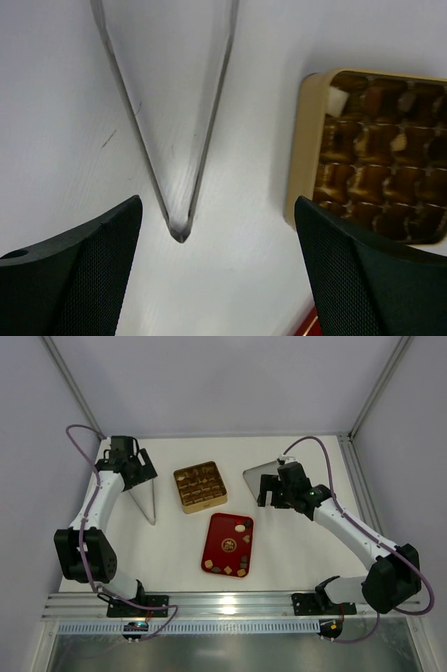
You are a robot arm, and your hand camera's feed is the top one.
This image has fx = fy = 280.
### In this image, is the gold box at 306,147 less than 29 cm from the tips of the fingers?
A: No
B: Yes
B

